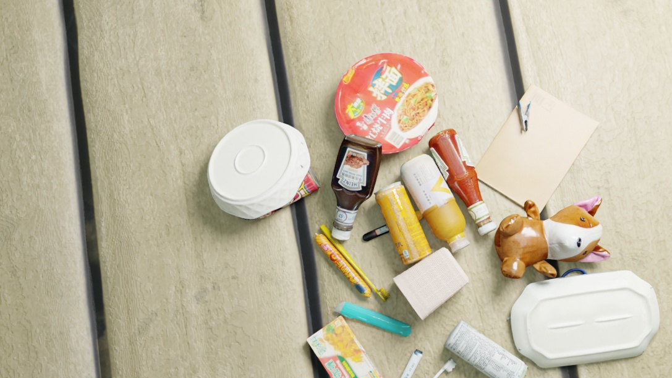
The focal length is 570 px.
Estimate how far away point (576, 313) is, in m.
1.00
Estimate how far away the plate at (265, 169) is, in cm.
106.4
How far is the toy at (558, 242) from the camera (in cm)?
100.5
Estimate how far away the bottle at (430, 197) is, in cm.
105.0
